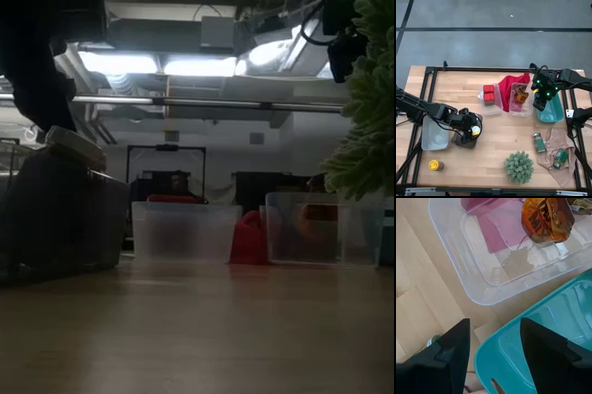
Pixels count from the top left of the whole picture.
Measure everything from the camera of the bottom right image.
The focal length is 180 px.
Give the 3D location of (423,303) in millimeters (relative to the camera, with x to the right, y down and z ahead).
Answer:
(-123, 14, 296)

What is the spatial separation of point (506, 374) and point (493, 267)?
0.163 meters

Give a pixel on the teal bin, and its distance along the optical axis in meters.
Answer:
[578, 328], 0.262 meters

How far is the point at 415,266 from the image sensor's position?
28.7cm

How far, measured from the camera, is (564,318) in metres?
0.263

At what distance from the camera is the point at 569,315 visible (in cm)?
26.1

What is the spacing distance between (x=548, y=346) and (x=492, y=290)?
0.203m

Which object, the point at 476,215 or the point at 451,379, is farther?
the point at 476,215

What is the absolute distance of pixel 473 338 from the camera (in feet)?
0.958

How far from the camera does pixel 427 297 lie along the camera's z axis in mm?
293

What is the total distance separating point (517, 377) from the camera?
282mm

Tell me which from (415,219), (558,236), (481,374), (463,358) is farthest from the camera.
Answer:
(415,219)

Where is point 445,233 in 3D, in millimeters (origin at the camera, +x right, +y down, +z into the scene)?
(-76, -98, 272)

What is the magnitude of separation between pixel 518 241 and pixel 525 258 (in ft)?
0.085

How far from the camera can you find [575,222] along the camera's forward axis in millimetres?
244

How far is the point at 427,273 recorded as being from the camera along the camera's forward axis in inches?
11.26

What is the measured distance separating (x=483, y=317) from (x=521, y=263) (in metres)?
0.102

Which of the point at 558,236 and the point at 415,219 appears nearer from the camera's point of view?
the point at 558,236
